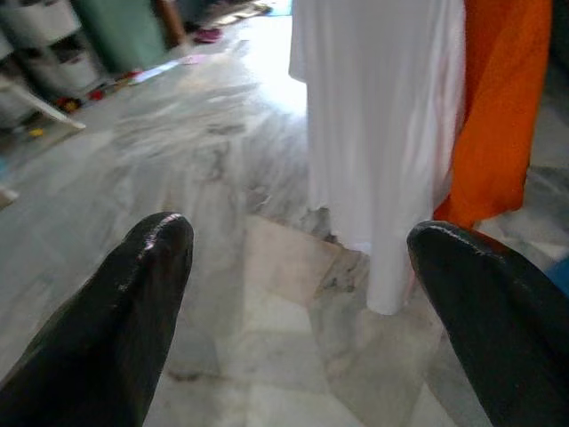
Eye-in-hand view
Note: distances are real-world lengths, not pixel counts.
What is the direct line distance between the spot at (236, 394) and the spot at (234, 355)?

8.9cm.

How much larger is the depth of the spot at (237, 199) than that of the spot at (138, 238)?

118.9cm.

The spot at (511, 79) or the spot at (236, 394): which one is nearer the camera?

The spot at (511, 79).

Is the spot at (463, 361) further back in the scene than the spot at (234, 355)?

No.

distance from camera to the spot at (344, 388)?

79.9cm.

